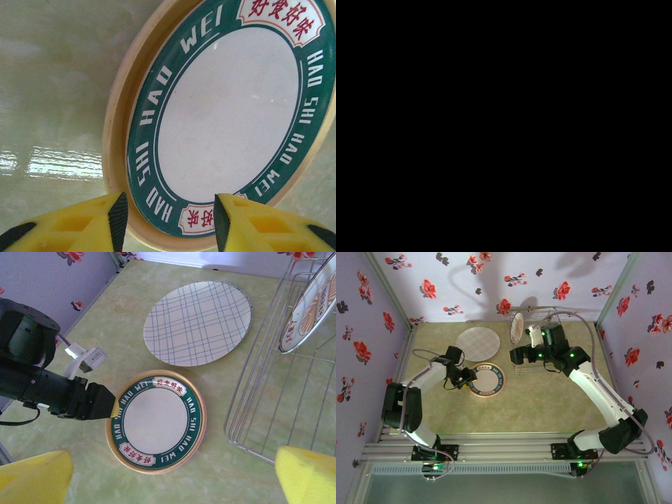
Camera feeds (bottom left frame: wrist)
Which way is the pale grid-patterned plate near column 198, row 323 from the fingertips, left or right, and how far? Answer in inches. 2.6 in to the right
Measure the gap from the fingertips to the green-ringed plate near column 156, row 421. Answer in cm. About 31.7 cm
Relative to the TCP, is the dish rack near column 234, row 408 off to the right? Yep
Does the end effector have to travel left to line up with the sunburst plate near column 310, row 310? Nope
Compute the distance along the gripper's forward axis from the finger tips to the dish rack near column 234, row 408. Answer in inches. About 10.2 in
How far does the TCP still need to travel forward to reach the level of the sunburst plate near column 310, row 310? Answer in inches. About 11.7 in
